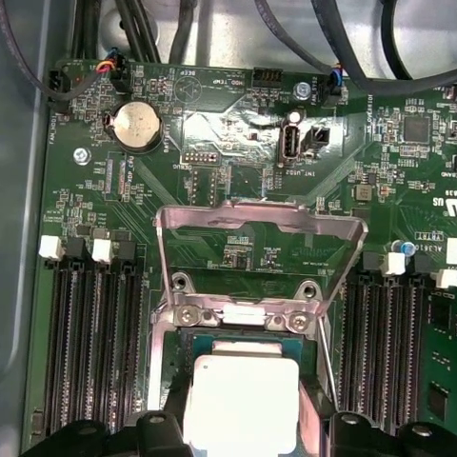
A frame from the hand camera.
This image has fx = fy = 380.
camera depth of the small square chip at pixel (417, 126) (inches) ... 6.5
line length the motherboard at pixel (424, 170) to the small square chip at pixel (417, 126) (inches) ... 0.8
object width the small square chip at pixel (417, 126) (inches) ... 0.5
